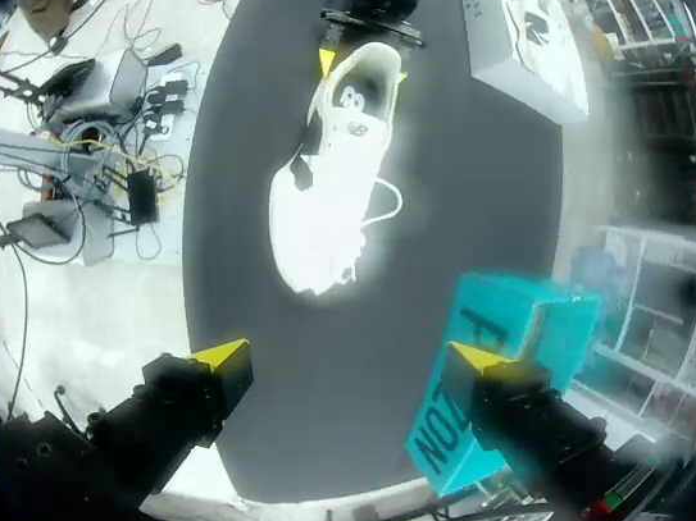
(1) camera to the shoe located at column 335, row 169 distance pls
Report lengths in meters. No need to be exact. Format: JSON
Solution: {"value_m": 0.24}
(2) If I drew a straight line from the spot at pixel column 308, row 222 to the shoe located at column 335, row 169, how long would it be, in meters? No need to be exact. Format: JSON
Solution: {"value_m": 0.06}
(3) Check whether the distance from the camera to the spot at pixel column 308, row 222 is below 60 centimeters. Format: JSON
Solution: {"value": true}
